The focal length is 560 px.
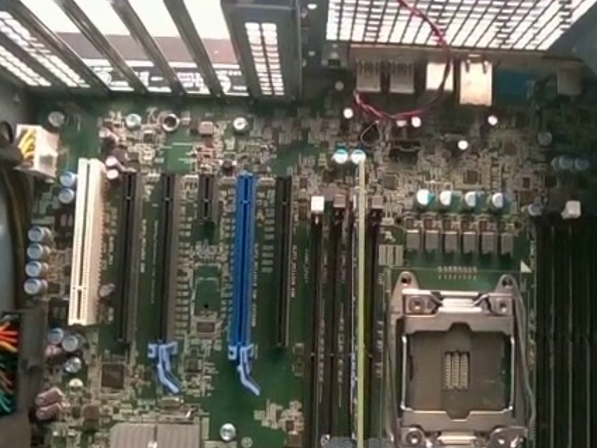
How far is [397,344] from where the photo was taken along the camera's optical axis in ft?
0.966

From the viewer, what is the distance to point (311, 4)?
0.799 ft

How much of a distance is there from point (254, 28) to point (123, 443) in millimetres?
211

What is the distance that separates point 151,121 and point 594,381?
11.12 inches

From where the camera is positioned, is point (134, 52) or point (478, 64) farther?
point (478, 64)

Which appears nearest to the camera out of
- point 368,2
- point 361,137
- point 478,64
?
point 368,2

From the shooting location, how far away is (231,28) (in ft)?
0.734

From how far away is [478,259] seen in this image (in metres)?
0.301

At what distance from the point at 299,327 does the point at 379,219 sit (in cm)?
7.3

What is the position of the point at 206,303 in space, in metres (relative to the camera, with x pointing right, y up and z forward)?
(-0.049, -0.043, 0.301)

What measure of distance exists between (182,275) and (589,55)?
9.17 inches

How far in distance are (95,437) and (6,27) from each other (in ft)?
0.664

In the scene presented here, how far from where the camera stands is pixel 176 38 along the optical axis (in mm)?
239

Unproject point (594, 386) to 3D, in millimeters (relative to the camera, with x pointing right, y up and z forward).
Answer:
(162, -89, 289)

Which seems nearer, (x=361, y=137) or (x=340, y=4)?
(x=340, y=4)

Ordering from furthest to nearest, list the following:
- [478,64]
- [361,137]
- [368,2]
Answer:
1. [361,137]
2. [478,64]
3. [368,2]

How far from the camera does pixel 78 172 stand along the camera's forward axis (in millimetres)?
295

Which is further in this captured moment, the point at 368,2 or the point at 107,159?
the point at 107,159

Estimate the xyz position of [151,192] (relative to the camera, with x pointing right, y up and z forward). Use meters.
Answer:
(-0.080, 0.017, 0.308)

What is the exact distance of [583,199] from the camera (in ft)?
0.993

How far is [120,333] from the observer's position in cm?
29.0

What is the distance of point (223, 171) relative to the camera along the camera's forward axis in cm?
30.9

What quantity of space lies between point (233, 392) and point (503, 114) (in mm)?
215
